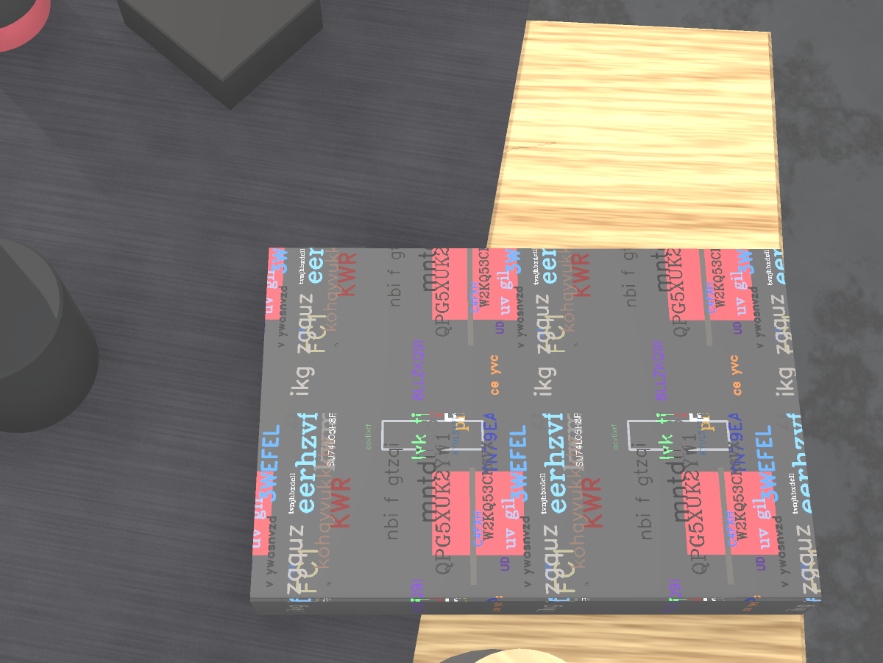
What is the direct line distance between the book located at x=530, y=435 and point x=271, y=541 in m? 0.098
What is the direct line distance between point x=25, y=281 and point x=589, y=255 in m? 0.204
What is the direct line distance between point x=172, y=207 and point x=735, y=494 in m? 0.247
